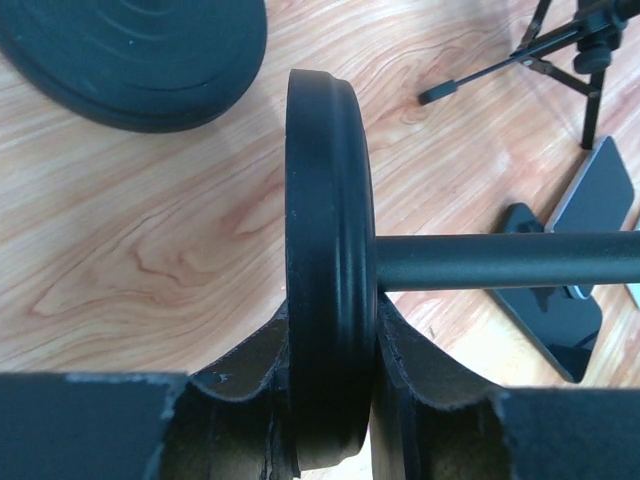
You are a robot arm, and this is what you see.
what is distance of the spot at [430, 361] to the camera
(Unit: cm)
8.4 cm
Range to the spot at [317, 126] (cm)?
9.8 cm
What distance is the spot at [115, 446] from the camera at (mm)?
32 mm
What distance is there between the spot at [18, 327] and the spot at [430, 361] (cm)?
15.5 cm
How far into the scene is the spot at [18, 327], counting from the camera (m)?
0.164 m
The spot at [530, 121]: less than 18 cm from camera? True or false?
false
